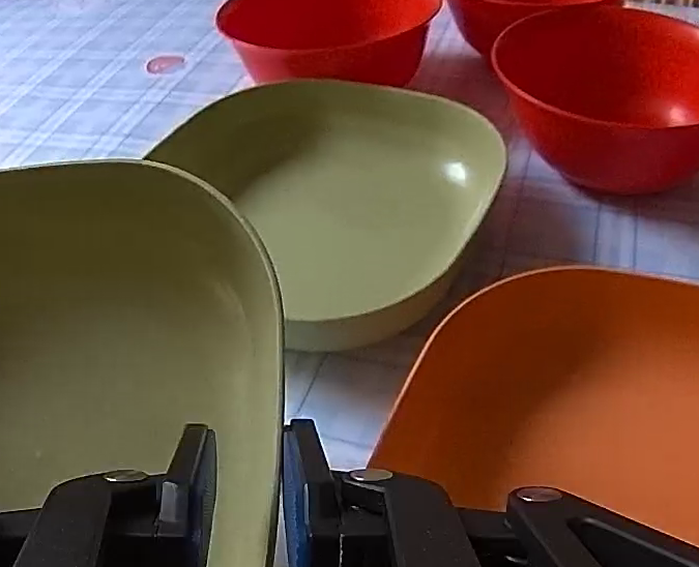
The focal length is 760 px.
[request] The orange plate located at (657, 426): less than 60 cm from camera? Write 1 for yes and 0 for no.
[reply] 1
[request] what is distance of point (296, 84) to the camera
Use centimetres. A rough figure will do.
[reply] roughly 36 cm
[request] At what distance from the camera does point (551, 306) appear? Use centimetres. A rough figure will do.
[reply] roughly 25 cm
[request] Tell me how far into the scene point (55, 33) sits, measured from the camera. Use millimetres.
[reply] roughly 536 mm
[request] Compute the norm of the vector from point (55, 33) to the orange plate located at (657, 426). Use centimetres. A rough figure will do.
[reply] roughly 50 cm
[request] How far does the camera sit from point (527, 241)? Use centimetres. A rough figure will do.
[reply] roughly 31 cm
